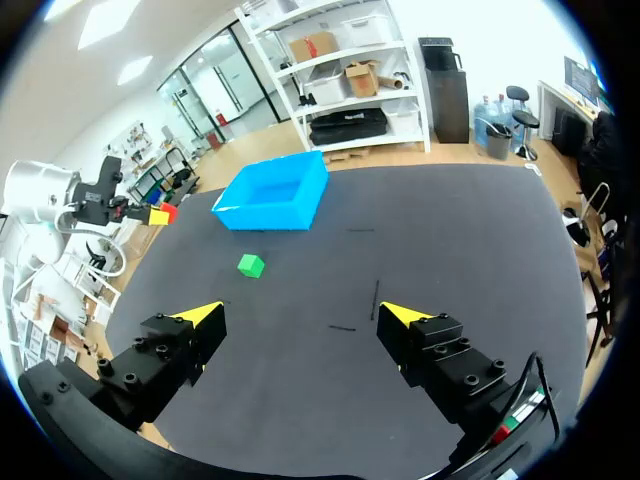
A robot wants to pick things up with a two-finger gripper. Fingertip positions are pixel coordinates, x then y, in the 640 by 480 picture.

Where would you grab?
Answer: [[247, 284], [262, 254]]

